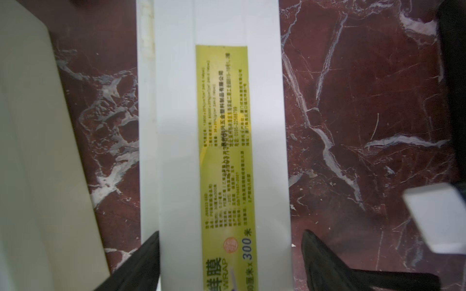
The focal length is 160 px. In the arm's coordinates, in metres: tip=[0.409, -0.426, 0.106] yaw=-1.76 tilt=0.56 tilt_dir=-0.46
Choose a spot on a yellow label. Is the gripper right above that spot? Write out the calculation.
Yellow label: pixel (224, 112)
Spot straight below the gripper: (232, 237)
Offset right in the image ≈ -0.006 m
Offset up in the image ≈ 0.067 m
Image right, in the arm's axes = (cos(yaw), sin(yaw)) = (cos(-1.76), sin(-1.76)) = (-0.188, -0.982)
Image up, in the arm's axes = (-sin(yaw), cos(yaw)) = (0.982, -0.188)
Move = offset right × image right + offset up × image up = -0.006 × (-0.188, -0.982) + 0.067 × (0.982, -0.188) = (0.067, -0.007) m
Goal = tip + move = (0.409, -0.426) + (0.067, -0.007) = (0.476, -0.433) m
Distance to move = √(0.067² + (-0.007)²) = 0.067 m
Lined up (within 0.02 m)? 0.067 ≥ 0.02, so no
